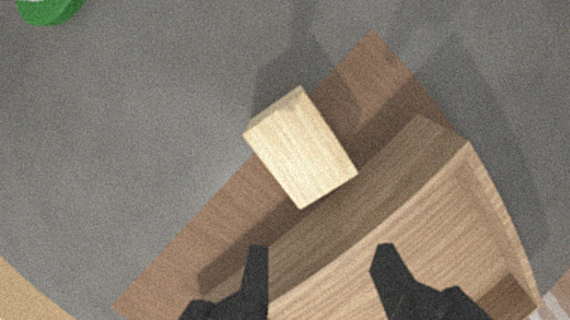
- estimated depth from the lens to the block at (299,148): 16 centimeters.
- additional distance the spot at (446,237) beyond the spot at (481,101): 4 centimeters.
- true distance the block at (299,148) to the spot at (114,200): 18 centimeters.
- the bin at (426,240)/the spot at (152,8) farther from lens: The bin at (426,240).
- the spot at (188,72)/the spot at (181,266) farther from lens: The spot at (181,266).
